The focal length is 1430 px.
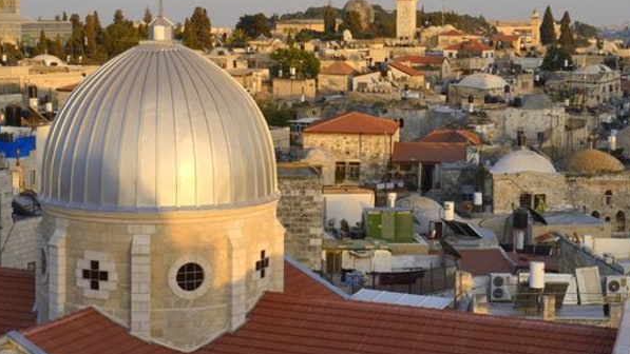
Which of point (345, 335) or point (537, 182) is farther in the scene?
point (537, 182)

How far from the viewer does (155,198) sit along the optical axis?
889 inches

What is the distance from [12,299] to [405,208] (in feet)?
67.9

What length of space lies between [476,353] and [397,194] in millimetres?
35066

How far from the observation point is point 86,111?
23.2 m

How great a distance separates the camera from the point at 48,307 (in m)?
23.6

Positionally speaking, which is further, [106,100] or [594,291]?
[594,291]

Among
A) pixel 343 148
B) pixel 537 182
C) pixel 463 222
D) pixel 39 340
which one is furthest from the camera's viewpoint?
pixel 343 148

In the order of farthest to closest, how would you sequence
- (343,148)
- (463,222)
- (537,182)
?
(343,148)
(537,182)
(463,222)

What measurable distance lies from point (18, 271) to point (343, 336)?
655 centimetres

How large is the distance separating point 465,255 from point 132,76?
53.9 ft

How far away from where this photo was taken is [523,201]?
52713mm

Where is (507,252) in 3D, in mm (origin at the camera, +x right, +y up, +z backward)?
(5561, -2188, -41609)

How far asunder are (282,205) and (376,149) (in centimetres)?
3177

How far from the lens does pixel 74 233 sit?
23013 millimetres

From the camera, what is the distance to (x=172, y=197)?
22.6 metres

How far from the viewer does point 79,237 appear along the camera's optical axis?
2295cm

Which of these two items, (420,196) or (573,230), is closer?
(573,230)

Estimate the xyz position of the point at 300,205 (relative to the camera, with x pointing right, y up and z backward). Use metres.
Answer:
(-0.36, -0.71, -34.79)

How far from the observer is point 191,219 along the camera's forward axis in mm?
22700

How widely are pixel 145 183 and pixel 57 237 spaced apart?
179 centimetres

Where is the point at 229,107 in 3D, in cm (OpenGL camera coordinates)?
(-141, 114, -2346)

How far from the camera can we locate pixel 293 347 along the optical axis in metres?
22.6
